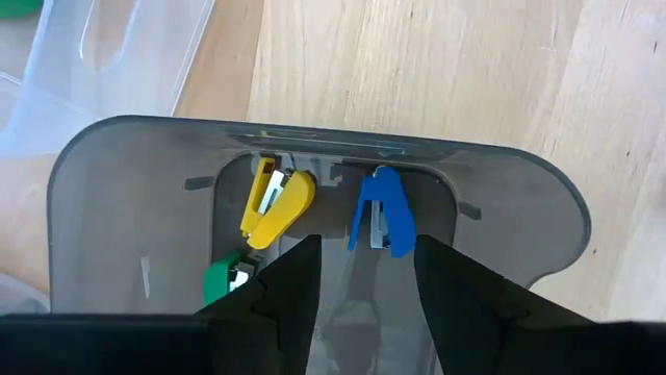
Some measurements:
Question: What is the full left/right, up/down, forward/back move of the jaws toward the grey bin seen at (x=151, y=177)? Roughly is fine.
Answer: left 105 mm / up 3 mm / forward 67 mm

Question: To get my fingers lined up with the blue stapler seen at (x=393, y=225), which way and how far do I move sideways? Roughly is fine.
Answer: right 15 mm

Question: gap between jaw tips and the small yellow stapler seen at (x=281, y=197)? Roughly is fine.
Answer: 61 mm

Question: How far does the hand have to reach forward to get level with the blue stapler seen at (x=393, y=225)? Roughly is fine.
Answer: 38 mm

